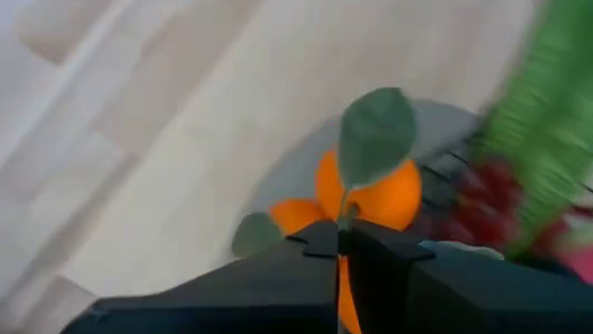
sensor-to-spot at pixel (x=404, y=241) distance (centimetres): 8
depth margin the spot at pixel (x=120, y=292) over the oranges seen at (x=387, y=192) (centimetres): 15
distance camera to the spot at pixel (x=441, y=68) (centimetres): 37
